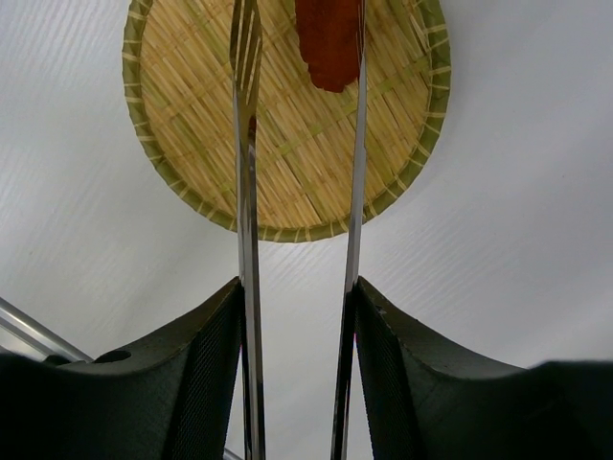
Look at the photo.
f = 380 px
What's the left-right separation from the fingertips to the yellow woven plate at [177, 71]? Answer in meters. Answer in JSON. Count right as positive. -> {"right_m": -0.068}
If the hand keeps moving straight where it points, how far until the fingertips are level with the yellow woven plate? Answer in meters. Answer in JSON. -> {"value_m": 0.124}
